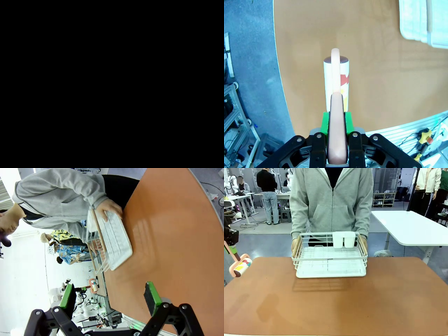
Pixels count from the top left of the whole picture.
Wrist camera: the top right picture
A string stretched from pixel (383, 115) to the lint roller at (336, 78) would measure 14 in.
The distance between the lens and the lint roller at (336, 78) is 6 in.
The camera is separated from pixel (383, 115) by 17 in.
The camera sees pixel (394, 88) at a depth of 16 in.
The depth of pixel (440, 114) is 24 in.
Judging by eye, pixel (300, 75) is 14 in from the camera.
